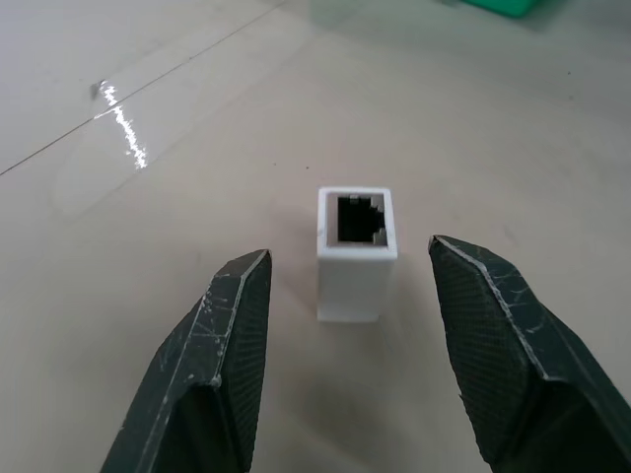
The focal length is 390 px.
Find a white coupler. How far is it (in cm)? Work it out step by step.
Pixel: (355, 254)
Endpoints: (317, 254), (396, 254)
Span in the image = 396 - 317 = 79 px
True span ≈ 1.6 cm
Depth = focal length * true span / span in the image = 390 * 1.6 / 79 = 7.9 cm
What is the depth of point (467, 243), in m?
0.10
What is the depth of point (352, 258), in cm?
8.3
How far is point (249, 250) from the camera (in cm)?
11.9
